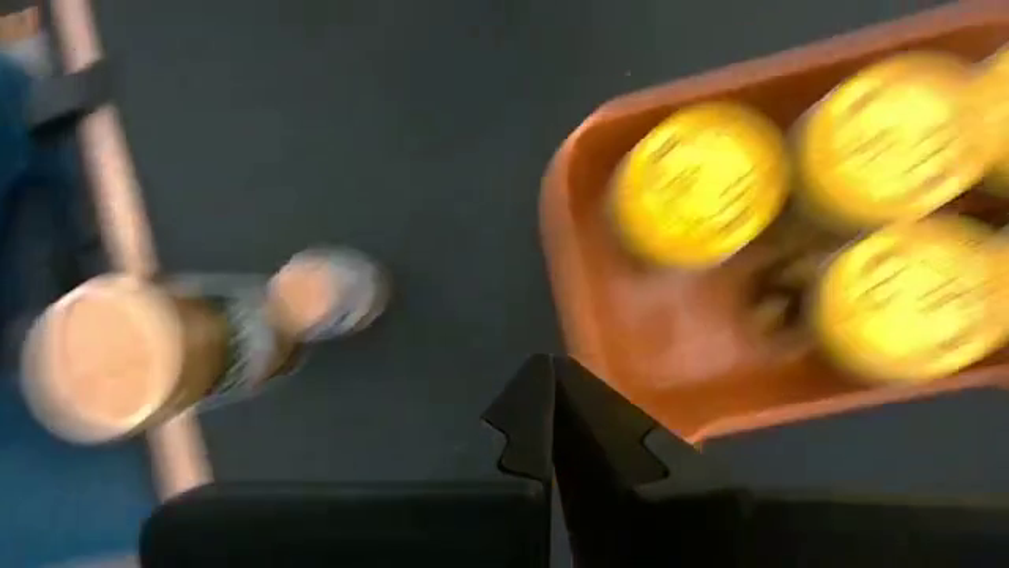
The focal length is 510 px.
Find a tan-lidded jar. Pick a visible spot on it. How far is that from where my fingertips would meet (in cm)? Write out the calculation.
Where the fingertips would meet: pixel (556, 373), depth ~ 10.9 cm
Tan-lidded jar: pixel (142, 346), depth ~ 18.7 cm
Ahead = object depth - fingertip depth = 18.7 - 10.9 = 7.8 cm
Right of the fingertips ~ -14.5 cm
Down from the fingertips ~ 0.4 cm
Straight-line distance = sqrt(ahead**2 + right**2 + down**2) = sqrt(7.8**2 + (-14.5)**2 + 0.4**2) = 16.5 cm
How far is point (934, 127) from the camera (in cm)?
15.6
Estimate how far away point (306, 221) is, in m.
0.298
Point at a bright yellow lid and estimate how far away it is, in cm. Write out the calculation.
Location: (702, 179)
Opposite edges: (653, 129), (747, 242)
Size in pixels = sqrt((747 - 653)**2 + (242 - 129)**2) = 147 px
Physical size ~ 4.8 cm
Depth = focal length * physical size / size in pixels = 510 * 4.8 / 147 = 16.7 cm
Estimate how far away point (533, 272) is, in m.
0.283
